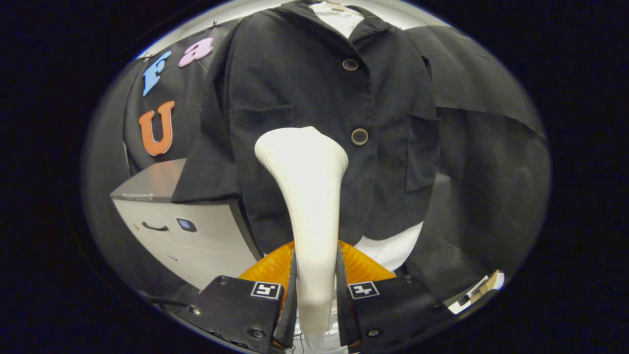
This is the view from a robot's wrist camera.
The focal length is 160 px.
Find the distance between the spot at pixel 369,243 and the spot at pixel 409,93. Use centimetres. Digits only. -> 31
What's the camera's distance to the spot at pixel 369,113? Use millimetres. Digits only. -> 182
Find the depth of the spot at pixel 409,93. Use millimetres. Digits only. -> 190
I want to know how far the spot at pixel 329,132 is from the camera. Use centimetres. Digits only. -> 18
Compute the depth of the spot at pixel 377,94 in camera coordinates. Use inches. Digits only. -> 7
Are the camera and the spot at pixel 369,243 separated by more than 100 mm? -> Yes
